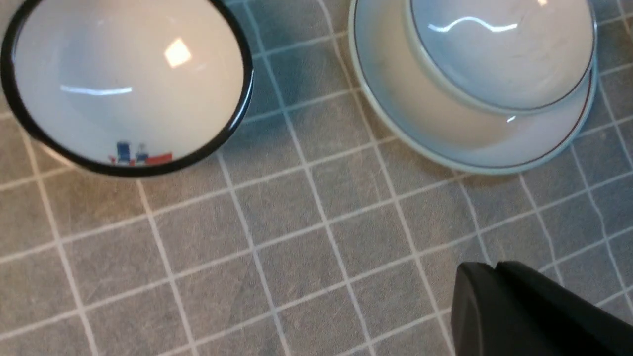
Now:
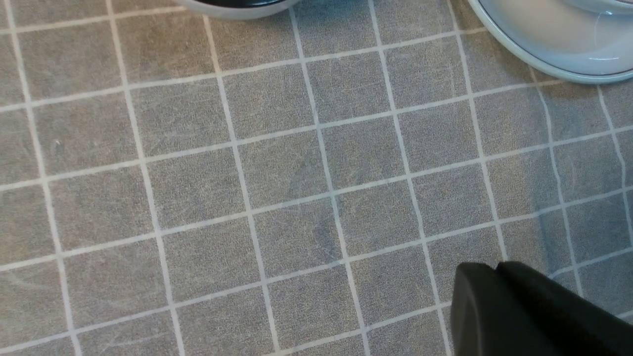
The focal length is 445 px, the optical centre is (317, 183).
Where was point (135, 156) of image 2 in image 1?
[74, 306]
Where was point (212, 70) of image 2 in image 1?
[143, 211]
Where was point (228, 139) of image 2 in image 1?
[165, 275]
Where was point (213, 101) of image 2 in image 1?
[147, 240]
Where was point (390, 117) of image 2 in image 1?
[323, 229]
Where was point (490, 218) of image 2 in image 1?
[431, 310]
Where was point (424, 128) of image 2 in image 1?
[356, 234]
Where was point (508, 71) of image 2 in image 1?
[428, 171]
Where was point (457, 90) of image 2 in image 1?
[382, 195]
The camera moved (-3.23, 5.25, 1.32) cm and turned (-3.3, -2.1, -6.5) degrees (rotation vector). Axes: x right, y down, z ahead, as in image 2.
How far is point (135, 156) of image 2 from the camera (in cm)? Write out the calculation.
Match in image 1: (74, 306)
Lens distortion: small
Without the rotation = (74, 306) rotated by (3.3, 2.1, 6.5) degrees = (87, 250)
Disparity in y = 250 - 156 = 94 px
Pixels from centre = 250 - 183 = 67 px
Depth = (focal length * move down - pixels from centre * move ahead) / disparity = (445 * 5.25 - 67 * 1.32) / 94 = (2336.25 - 88.44) / 94 = 2247.81 / 94 = 23.9 cm
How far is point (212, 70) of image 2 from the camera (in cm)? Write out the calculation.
Match in image 1: (143, 211)
Lens distortion: small
Without the rotation = (143, 211) rotated by (3.3, 2.1, 6.5) degrees = (161, 167)
Disparity in y = 167 - 70 = 97 px
Pixels from centre = 167 - 183 = -16 px
Depth = (focal length * move down - pixels from centre * move ahead) / disparity = (445 * 5.25 - (-16) * 1.32) / 97 = (2336.25 - (-21.12)) / 97 = 2357.37 / 97 = 24.3 cm
